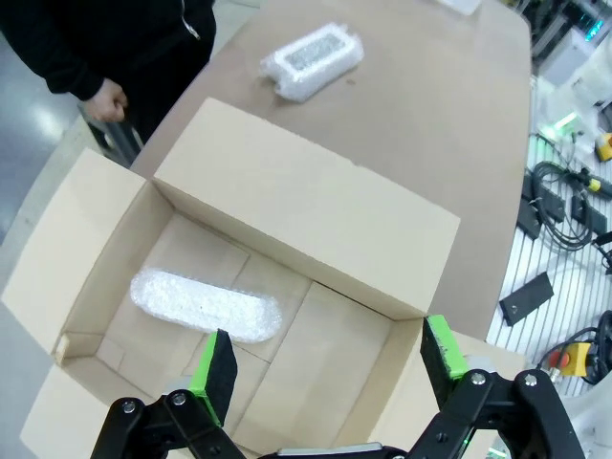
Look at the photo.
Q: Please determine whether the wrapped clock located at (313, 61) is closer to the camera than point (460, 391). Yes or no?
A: No.
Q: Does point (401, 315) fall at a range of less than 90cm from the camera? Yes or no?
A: Yes.
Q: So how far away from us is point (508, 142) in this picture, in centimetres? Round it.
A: 56cm.
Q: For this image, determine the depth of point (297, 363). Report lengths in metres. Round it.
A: 0.42m.
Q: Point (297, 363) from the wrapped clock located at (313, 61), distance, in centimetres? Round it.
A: 45cm.
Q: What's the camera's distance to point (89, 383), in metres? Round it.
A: 0.31m.
